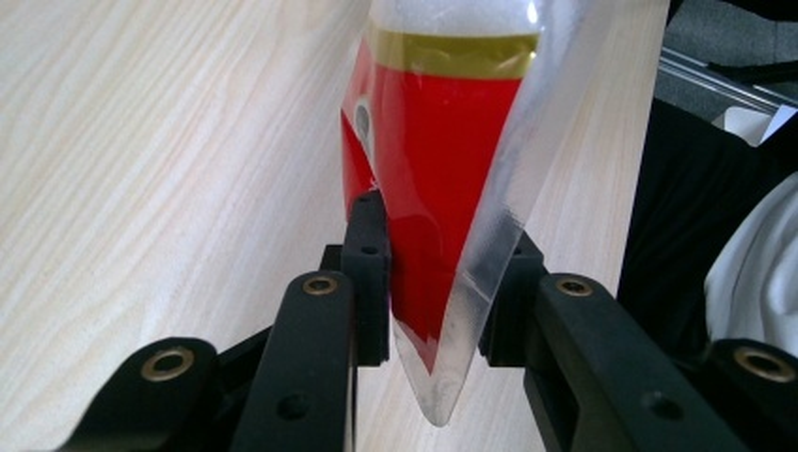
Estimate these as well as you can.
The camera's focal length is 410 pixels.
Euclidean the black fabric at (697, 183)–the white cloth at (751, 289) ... 0.106 meters
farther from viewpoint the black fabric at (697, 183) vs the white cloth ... The black fabric
